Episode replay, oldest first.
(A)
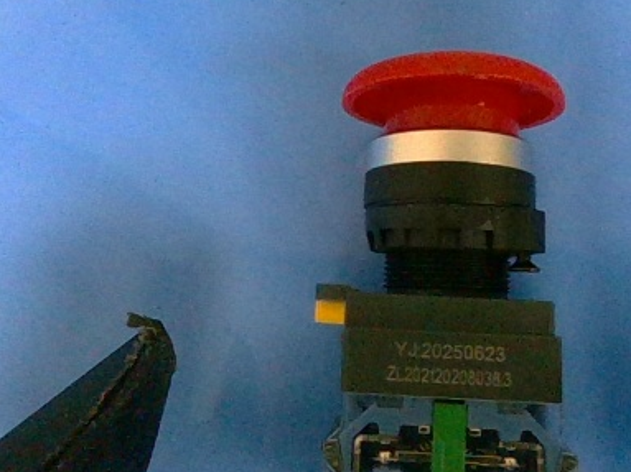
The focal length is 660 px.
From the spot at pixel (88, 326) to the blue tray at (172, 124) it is 4 cm.
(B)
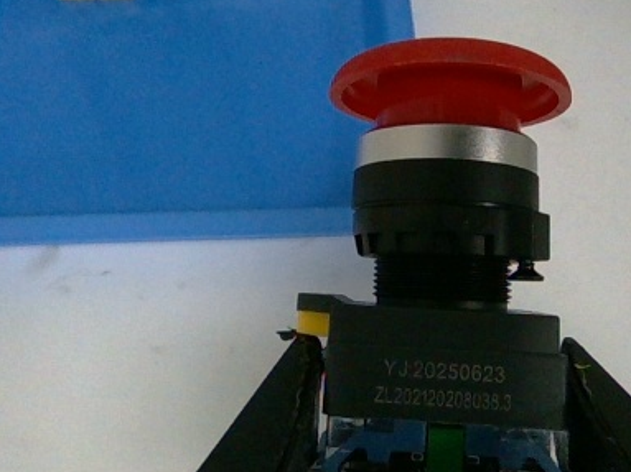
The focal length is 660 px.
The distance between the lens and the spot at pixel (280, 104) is 34 cm.
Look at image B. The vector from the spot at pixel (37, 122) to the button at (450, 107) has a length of 31 cm.
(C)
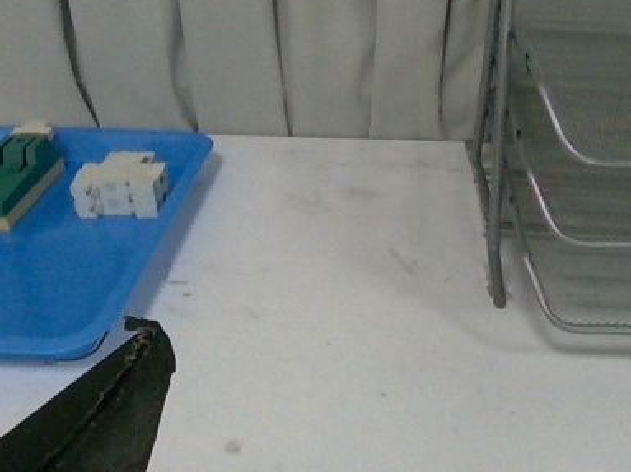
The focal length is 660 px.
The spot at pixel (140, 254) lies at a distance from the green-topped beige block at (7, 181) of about 19 cm.
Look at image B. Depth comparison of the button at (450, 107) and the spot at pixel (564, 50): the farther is the spot at pixel (564, 50).
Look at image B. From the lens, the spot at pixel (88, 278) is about 30 cm away.
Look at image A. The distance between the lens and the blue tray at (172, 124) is 14 cm.
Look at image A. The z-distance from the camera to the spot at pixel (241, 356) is 13 cm.
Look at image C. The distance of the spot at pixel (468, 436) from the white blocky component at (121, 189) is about 37 cm.
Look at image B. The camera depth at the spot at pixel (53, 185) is 33 cm.
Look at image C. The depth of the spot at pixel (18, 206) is 61 cm.
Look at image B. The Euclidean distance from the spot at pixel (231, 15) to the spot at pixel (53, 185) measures 14 cm.
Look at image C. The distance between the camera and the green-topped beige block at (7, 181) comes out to 62 cm.
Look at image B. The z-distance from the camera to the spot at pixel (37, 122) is 34 cm.
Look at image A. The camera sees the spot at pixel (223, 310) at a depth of 13 cm.
